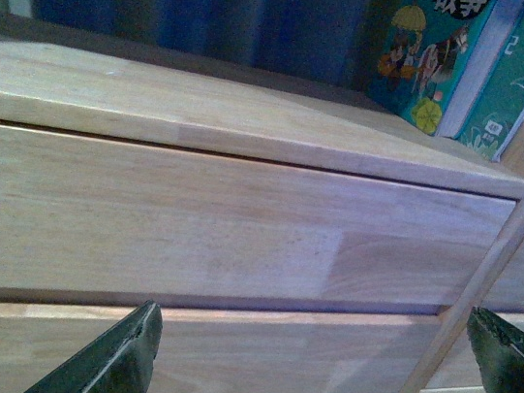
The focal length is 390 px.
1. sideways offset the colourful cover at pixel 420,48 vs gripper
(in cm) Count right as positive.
+15
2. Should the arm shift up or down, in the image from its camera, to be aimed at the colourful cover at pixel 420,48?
up
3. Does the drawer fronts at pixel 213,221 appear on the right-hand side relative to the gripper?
No.
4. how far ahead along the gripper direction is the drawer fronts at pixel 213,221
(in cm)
19
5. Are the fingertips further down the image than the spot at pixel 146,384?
No.
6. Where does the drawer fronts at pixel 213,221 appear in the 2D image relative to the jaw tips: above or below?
Above.
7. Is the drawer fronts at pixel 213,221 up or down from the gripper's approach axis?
down
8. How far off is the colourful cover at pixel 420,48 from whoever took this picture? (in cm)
44
